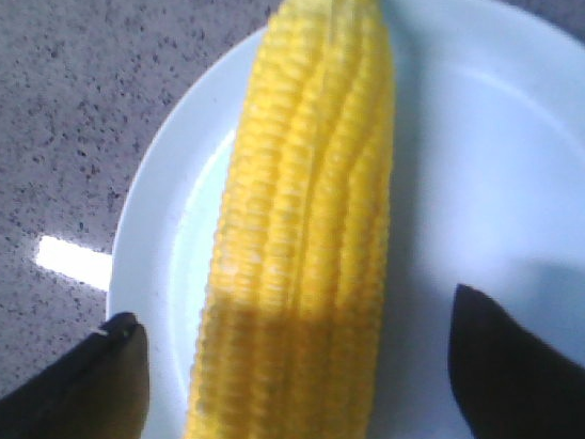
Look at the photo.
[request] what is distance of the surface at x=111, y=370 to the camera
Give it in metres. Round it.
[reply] 0.10 metres
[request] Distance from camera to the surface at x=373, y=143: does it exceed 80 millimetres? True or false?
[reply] true
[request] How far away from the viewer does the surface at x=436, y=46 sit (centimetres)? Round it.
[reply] 15 centimetres
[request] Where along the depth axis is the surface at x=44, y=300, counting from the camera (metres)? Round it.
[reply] 0.25 metres
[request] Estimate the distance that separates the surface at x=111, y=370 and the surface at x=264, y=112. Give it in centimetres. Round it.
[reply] 7 centimetres
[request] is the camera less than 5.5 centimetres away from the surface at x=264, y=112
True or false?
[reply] false
